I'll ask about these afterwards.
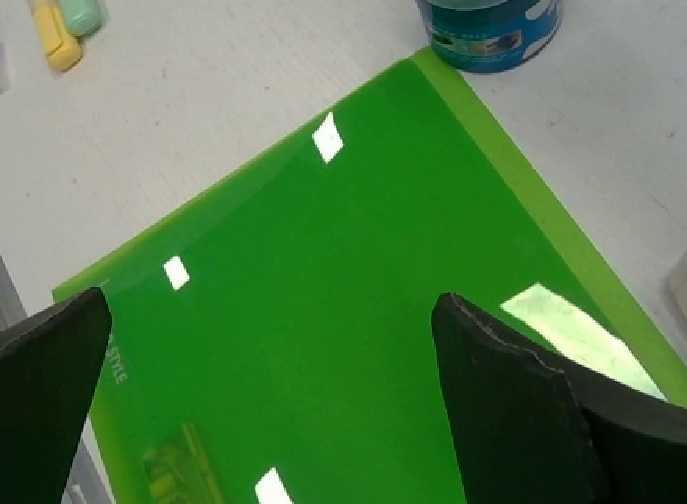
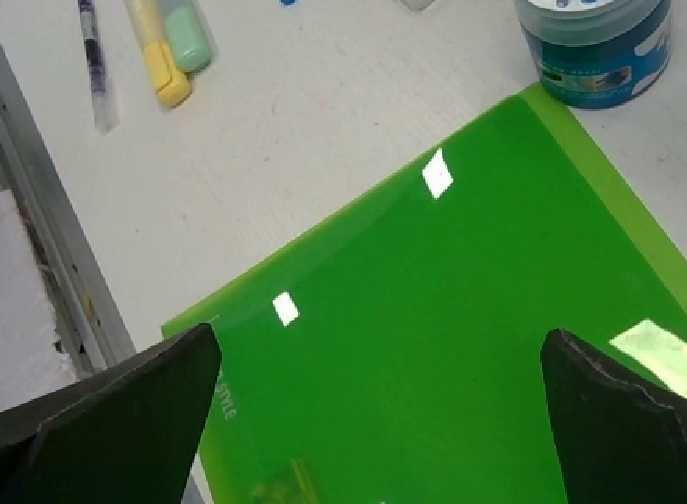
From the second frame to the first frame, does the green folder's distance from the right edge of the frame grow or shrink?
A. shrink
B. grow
B
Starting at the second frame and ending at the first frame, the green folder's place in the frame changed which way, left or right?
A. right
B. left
B
